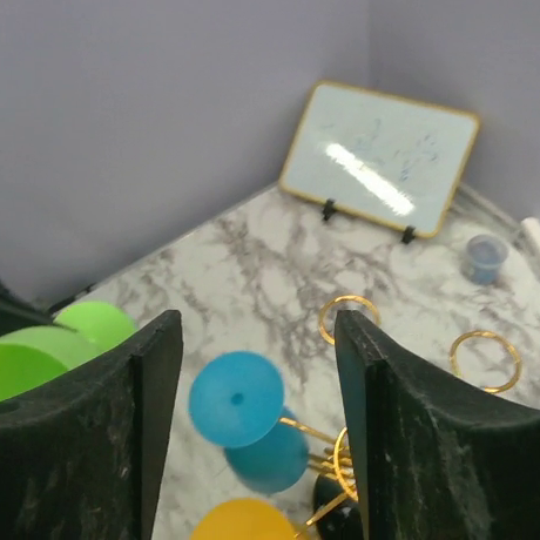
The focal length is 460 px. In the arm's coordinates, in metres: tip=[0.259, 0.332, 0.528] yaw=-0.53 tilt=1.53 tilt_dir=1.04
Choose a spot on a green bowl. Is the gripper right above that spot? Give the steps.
Green bowl: at (11, 364)
Where the gripper would land: (325, 529)
Offset right in the image: about -0.138 m
Offset up in the image: about 0.024 m
Image right, in the arm's axes = (cos(yaw), sin(yaw)) = (cos(-0.53), sin(-0.53)) = (0.863, -0.506)
Image up, in the arm's axes = (-sin(yaw), cos(yaw)) = (0.506, 0.863)
Move = offset right * image right + offset up * image up = -0.138 * (0.863, -0.506) + 0.024 * (0.506, 0.863) = (-0.107, 0.091) m
Goal = tip + move = (0.259, 0.332) + (-0.107, 0.091) = (0.152, 0.423) m
Length of the move = sqrt((-0.107)^2 + 0.091^2) = 0.140 m
Lined up (within 0.02 m)? 0.140 >= 0.02, so no
